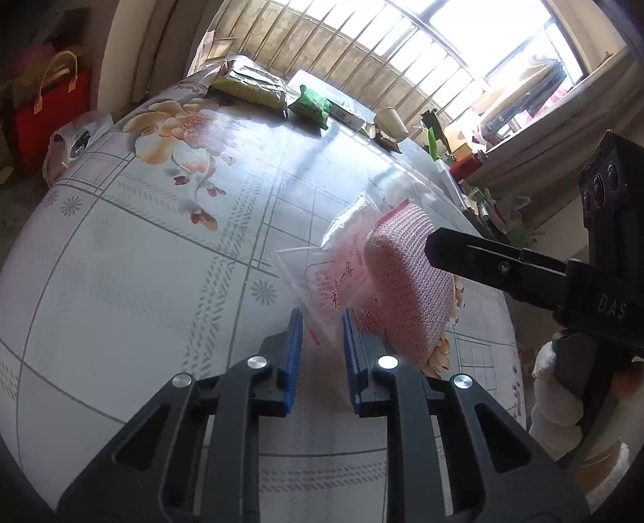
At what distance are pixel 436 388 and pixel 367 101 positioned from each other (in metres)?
2.103

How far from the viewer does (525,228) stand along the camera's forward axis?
91.6 centimetres

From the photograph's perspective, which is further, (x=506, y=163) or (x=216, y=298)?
(x=506, y=163)

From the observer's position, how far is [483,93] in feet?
4.421

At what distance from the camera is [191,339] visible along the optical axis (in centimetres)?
9.4

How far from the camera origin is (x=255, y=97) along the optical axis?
0.216 metres

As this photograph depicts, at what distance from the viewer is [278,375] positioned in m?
0.074

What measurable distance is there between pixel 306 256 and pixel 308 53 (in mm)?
1999

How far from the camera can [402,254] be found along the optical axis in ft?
0.408

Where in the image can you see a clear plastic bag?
[322,277]

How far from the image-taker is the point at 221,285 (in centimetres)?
11.6

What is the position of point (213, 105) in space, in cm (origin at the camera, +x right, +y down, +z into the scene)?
(-10.6, -14.5, 18.7)

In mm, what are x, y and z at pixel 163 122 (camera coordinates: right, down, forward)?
(-126, -104, 142)

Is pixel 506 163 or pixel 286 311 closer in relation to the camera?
pixel 286 311

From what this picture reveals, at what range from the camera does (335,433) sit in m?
0.106

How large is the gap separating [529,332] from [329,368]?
6.032 feet

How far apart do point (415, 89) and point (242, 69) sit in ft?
6.216

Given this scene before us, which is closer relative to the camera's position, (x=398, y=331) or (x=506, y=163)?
(x=398, y=331)
